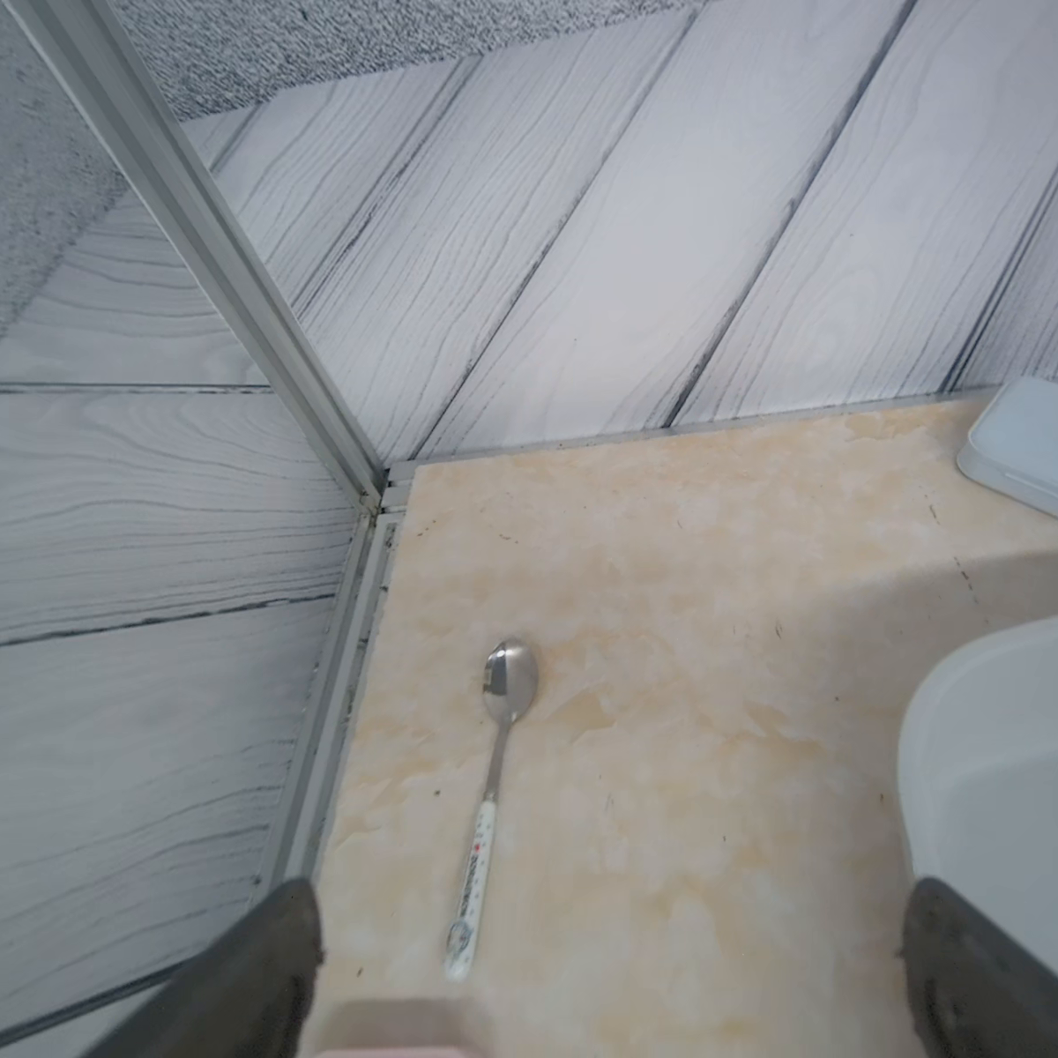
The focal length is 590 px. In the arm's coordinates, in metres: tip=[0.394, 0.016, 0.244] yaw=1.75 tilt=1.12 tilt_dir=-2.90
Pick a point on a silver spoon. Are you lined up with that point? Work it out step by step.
Silver spoon: pixel (502, 733)
Where the gripper would land, going straight down: (664, 990)
Offset right in the picture ~ -0.087 m
Offset up in the picture ~ 0.119 m
Picture right, in the arm's axes = (cos(yaw), sin(yaw)) = (cos(1.75), sin(1.75)) = (-0.178, 0.984)
Picture up, in the arm's axes = (-sin(yaw), cos(yaw)) = (-0.984, -0.178)
Move = offset right * picture right + offset up * picture up = -0.087 * (-0.178, 0.984) + 0.119 * (-0.984, -0.178) = (-0.102, -0.107) m
Target = tip + move = (0.394, 0.016) + (-0.102, -0.107) = (0.292, -0.091) m
Distance to move = sqrt((-0.102)**2 + (-0.107)**2) = 0.148 m
Lined up (within 0.02 m)? 0.148 >= 0.02, so no
